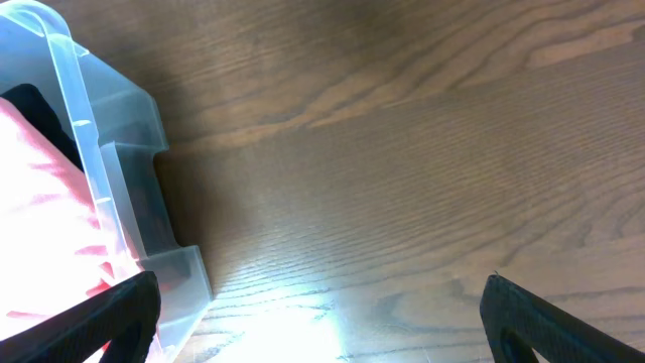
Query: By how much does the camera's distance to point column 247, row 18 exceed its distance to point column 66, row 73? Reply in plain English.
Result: Point column 247, row 18 is farther from the camera than point column 66, row 73 by 12.9 cm.
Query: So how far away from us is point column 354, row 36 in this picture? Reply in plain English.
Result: Point column 354, row 36 lies at roughly 32.8 cm from the camera.
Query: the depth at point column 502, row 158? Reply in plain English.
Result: The distance between the lens and point column 502, row 158 is 31.7 cm.
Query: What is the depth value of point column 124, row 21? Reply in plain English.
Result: The z-distance from the camera to point column 124, row 21 is 34.2 cm.
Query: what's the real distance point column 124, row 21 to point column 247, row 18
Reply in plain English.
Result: The distance separating point column 124, row 21 and point column 247, row 18 is roughly 13.2 cm.
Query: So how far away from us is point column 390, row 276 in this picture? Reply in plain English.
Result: From the viewpoint of this photo, point column 390, row 276 is 32.2 cm away.
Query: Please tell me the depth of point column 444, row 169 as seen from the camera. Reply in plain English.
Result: The picture puts point column 444, row 169 at a depth of 32.0 cm.
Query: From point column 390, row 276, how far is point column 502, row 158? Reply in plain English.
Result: The distance of point column 390, row 276 from point column 502, row 158 is about 15.9 cm.
